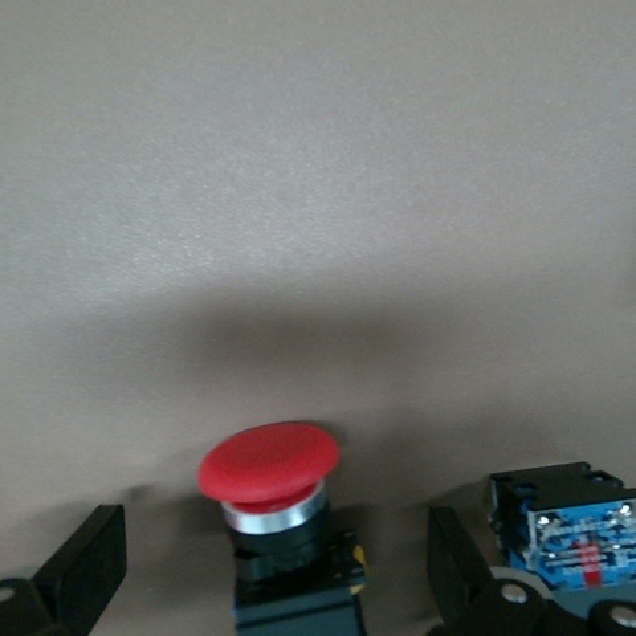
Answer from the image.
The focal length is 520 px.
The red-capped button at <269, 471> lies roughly 3.1 centimeters from the fingertips.
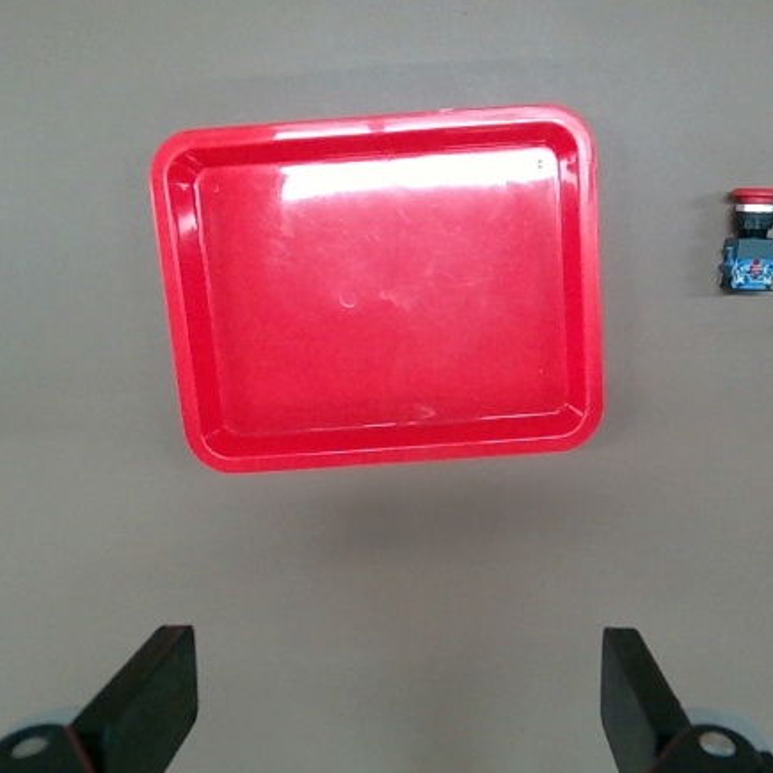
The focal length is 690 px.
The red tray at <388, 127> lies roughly 42.6 centimeters from the fingertips.
